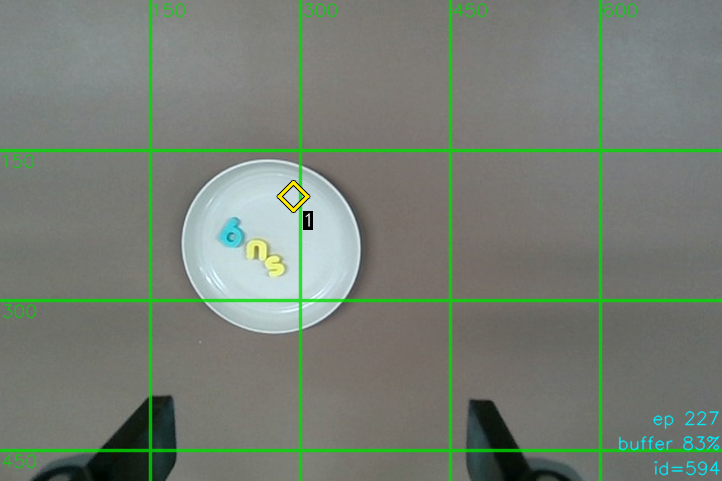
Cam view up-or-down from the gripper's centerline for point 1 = Up.
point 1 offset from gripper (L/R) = Left 6 cm.
